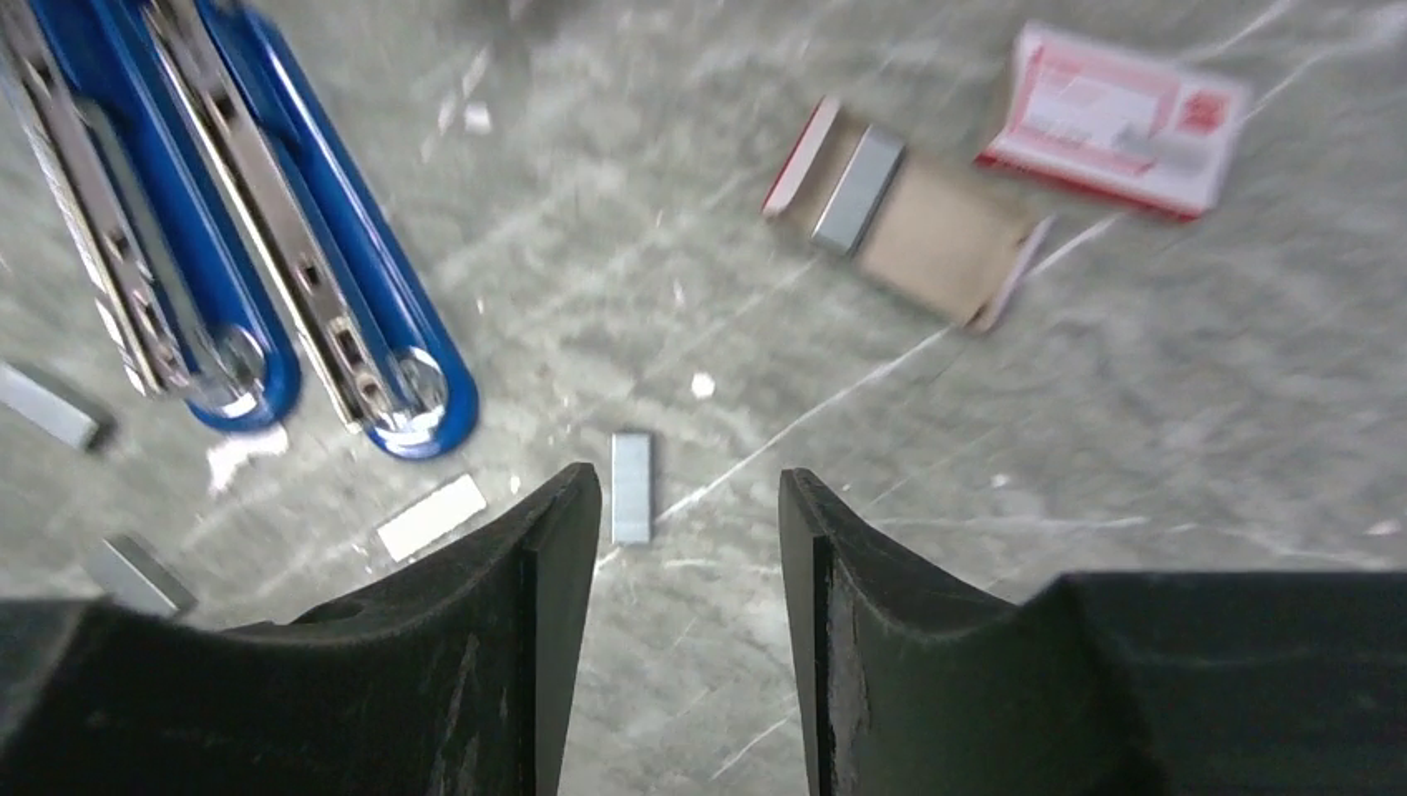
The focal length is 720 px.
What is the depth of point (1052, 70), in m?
0.212
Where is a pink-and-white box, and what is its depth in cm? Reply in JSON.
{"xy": [1120, 123], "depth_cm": 21.1}
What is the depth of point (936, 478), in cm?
22.6
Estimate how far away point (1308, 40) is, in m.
0.218
